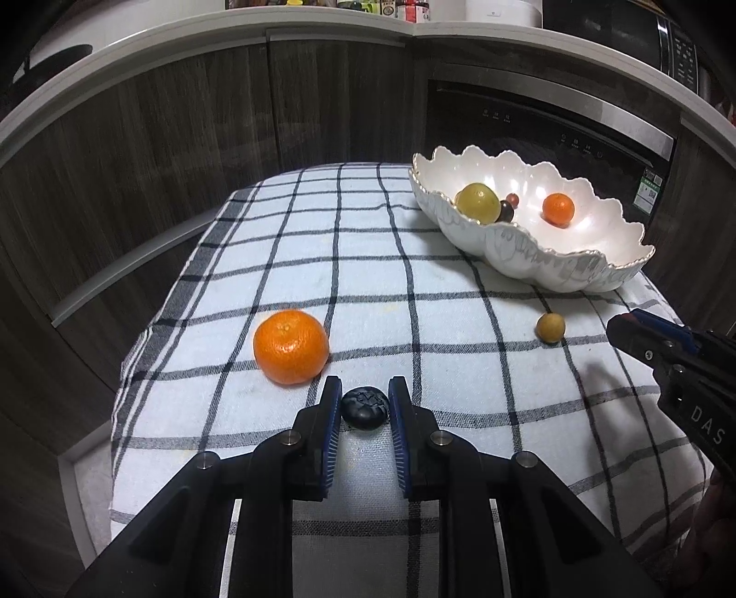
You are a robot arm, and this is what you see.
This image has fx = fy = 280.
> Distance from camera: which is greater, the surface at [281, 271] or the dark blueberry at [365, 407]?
The surface at [281, 271], I'd say.
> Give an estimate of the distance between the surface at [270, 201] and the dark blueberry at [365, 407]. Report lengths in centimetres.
I get 32.3 cm.
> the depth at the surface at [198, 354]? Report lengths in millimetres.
I'd say 176 mm.
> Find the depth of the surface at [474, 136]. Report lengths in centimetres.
Roughly 53.8 cm from the viewpoint.
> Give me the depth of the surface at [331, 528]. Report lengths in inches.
It's 4.1 in away.
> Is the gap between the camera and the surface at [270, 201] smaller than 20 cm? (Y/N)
N
